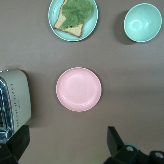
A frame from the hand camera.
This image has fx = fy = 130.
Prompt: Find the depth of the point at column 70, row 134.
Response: 0.639 metres

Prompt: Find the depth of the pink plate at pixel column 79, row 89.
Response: 0.599 metres

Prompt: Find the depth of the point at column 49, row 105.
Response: 0.619 metres

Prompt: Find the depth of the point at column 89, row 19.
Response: 0.540 metres

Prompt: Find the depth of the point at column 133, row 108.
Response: 0.605 metres

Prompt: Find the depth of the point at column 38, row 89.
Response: 0.607 metres

